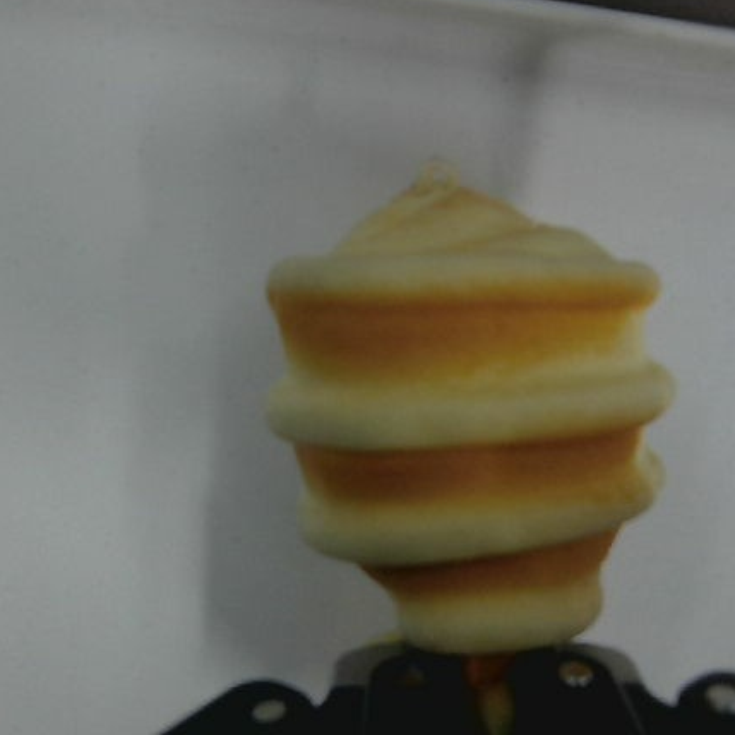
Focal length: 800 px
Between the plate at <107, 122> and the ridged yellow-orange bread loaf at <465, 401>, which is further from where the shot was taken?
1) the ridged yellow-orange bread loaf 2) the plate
2
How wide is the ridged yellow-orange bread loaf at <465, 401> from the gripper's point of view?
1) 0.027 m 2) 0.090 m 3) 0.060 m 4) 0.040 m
3
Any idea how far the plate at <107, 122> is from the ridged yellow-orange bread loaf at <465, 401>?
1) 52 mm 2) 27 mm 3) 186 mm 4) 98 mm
4
